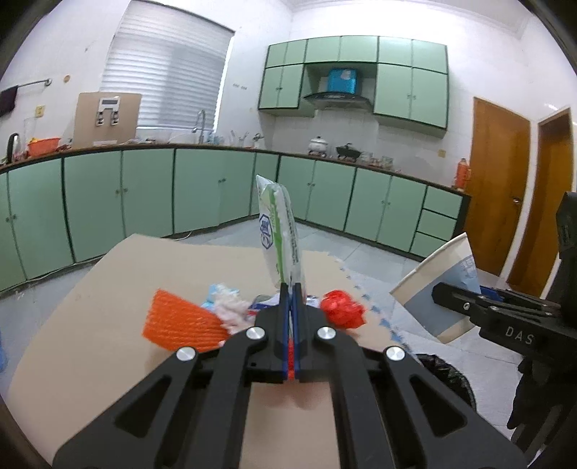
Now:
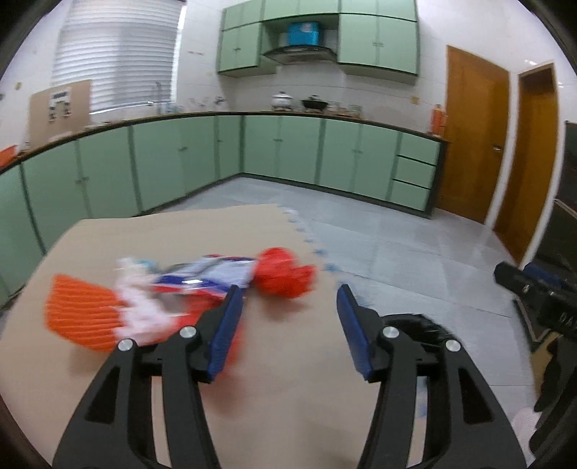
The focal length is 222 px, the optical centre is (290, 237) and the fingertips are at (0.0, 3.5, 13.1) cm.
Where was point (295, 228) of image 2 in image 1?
[346, 276]
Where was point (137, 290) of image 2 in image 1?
[233, 313]
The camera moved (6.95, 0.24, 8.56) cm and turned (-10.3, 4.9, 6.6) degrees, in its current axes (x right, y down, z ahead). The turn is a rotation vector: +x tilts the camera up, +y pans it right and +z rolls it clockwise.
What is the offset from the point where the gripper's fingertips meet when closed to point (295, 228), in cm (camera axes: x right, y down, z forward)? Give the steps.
Same point in image 1: (346, 276)
Lens distortion: too large to triangulate
Depth ~ 38.0 cm
Right of the camera = (x - centre x) * depth / focal length = (295 - 290) * 38.0 / 222 = 0.9 cm
Down from the camera = (y - centre y) * depth / focal length = (228 - 237) * 38.0 / 222 = -1.5 cm
From the fingertips = (right, down, depth) - fingertips = (0.9, -1.5, 38.0) - (0.0, 3.5, 13.1) = (0.9, -5.0, 24.9) cm
Between the fingers? no
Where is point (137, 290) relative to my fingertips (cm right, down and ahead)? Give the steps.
Same point in image 1: (233, 313)
Lens distortion: too large to triangulate
Depth ~ 17.2 cm
Right of the camera ~ -14.6 cm
Down from the camera ~ 5.1 cm
From the fingertips = (right, down, depth) - fingertips = (-14.6, 5.1, 17.2) - (0.0, 3.5, 13.1) = (-14.6, 1.6, 4.1) cm
Between the fingers? no
